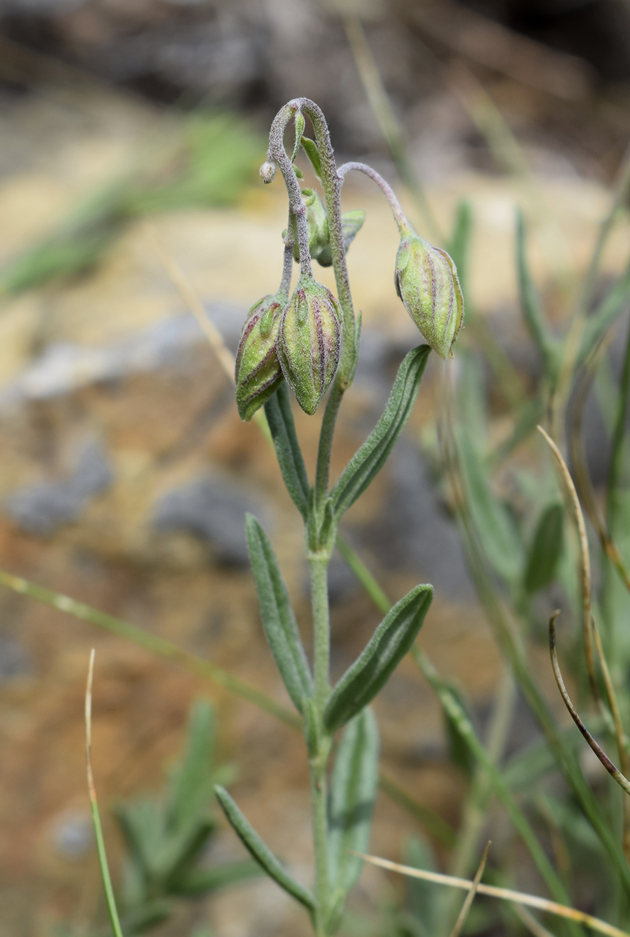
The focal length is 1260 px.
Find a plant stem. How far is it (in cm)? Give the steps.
Location: (323, 737)
Edges: (320, 554), (320, 933)
Apparent span = 933 - 554 = 379 px
Actual span ≈ 2.5 cm
Depth = focal length × actual span / apparent span = 1260 × 2.5 / 379 = 8.3 cm
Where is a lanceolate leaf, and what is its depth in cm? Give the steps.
Location: (353, 800)
Edges: (334, 903), (364, 710)
Apparent span = √((364 - 334)² + (903 - 710)²) = 195 px
Actual span ≈ 1.4 cm
Depth = focal length × actual span / apparent span = 1260 × 1.4 / 195 = 9.0 cm
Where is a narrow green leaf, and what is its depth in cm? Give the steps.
Location: (492, 775)
Edges: (416, 648), (567, 902)
Apparent span = √((567 - 416)² + (902 - 648)²) = 295 px
Actual span ≈ 2.3 cm
Depth = focal length × actual span / apparent span = 1260 × 2.3 / 295 = 9.8 cm
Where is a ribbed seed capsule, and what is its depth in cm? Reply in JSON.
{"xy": [310, 341], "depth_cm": 7.5}
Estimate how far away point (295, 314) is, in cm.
7.5
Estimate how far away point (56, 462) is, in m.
0.123
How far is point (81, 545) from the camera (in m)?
0.124
